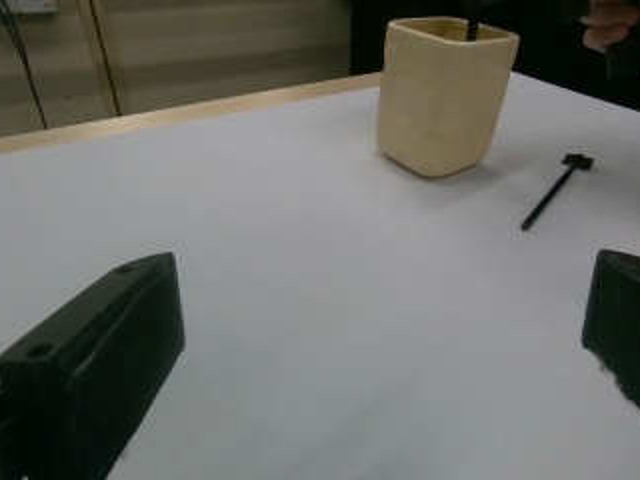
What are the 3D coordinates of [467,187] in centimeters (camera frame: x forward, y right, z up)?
(35.6, 12.3, 4.4)

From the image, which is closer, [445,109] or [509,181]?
[445,109]

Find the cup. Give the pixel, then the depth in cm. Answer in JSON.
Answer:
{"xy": [441, 95], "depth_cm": 31.6}

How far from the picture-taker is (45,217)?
0.30 m

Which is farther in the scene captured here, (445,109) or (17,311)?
(445,109)

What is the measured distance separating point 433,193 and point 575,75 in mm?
748

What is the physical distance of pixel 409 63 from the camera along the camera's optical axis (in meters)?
0.32

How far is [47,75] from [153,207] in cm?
122.4

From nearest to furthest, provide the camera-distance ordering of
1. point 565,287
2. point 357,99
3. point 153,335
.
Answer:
1. point 153,335
2. point 565,287
3. point 357,99

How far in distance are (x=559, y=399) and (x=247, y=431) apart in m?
0.14

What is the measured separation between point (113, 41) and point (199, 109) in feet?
3.34

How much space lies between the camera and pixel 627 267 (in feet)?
0.26

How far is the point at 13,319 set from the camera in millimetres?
226

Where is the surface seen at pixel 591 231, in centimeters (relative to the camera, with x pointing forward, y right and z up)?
(31.0, 20.1, 0.7)

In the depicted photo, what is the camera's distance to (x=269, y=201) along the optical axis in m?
0.33

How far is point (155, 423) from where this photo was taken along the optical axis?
183mm

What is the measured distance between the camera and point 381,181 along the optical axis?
1.167ft

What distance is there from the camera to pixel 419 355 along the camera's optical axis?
215mm
